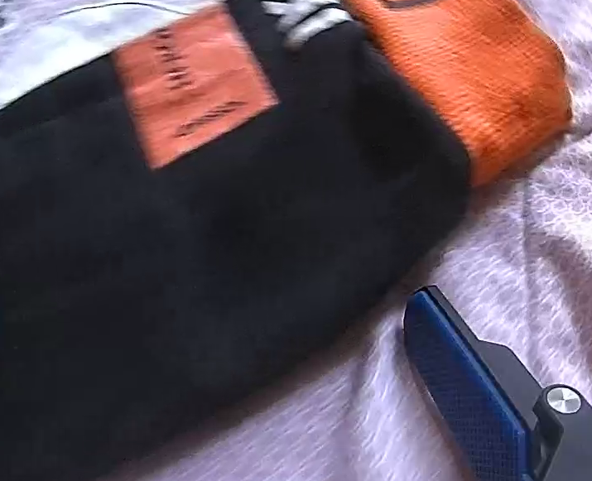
Prompt: For this image, determine the depth of the surface at (353, 210). Give it in centimetres. Number only.
Response: 12.4

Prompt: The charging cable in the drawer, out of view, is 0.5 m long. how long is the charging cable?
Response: 0.5 m

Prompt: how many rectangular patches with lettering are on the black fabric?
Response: one

Prompt: From this vantage point, how far off is the orange cuff near (460, 53) (centimetres)? Number only.
Response: 12.8

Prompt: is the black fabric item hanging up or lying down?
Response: It's lying down on the light patterned cloth.

Prompt: From where this photo was taken, how far away is the surface at (16, 366) (centimetres)? Number only.
Response: 12.1

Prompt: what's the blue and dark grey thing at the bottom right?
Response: a gripper finger

